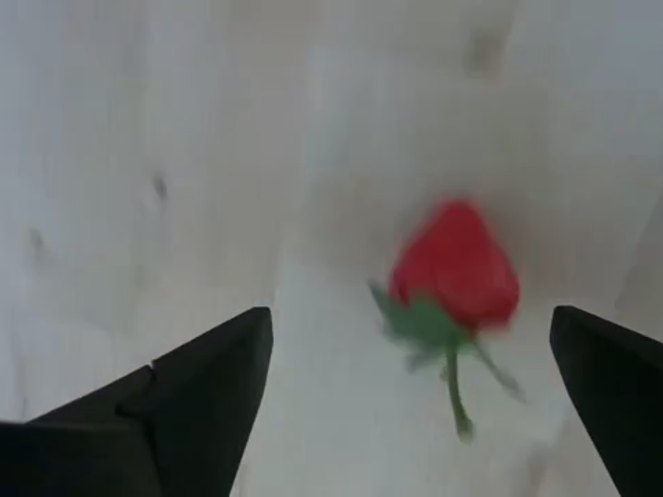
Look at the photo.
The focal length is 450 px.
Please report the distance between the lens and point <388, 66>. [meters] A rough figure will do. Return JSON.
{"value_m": 0.11}

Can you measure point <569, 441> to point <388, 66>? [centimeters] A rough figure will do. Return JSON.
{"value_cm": 12}

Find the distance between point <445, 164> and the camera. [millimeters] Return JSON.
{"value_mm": 114}

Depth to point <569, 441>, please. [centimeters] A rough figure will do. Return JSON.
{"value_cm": 13}

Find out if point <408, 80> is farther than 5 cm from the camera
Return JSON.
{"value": true}

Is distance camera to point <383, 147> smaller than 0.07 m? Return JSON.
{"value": false}

